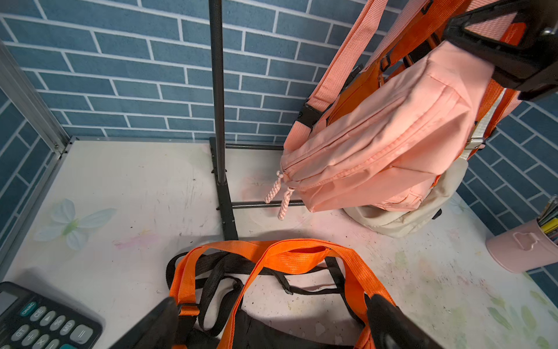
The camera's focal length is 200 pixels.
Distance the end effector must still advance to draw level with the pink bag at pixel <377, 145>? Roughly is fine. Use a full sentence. In the gripper's forward direction, the gap from the tips to the pink bag at pixel <377, 145> measures 14cm.
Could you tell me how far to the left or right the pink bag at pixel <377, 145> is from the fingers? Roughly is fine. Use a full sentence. I need to move sideways to line up with the pink bag at pixel <377, 145>, and the move is 11cm to the right.
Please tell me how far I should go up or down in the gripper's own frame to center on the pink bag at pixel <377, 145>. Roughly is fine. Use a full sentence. The gripper's vertical error to the pink bag at pixel <377, 145>, expressed in its own frame, is 3cm up.
